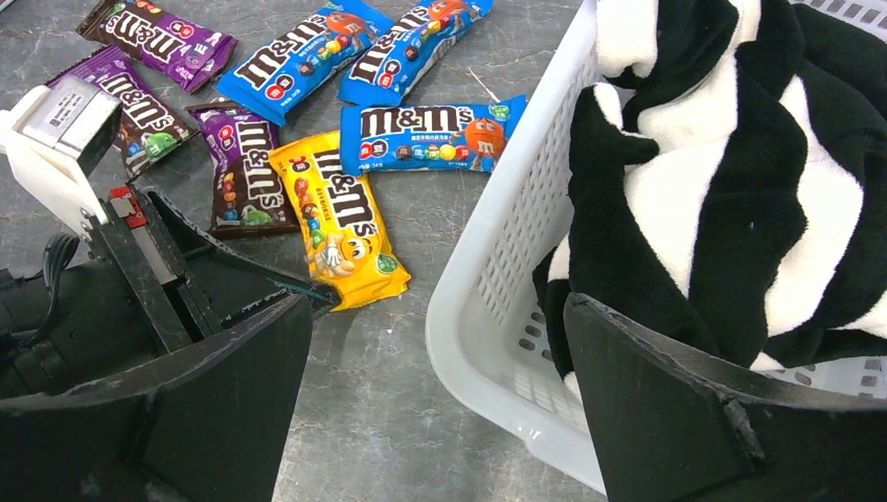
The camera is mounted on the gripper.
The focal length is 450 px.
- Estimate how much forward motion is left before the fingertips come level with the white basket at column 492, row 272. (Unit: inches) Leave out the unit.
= 2.0
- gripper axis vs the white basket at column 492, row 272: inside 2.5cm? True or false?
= false
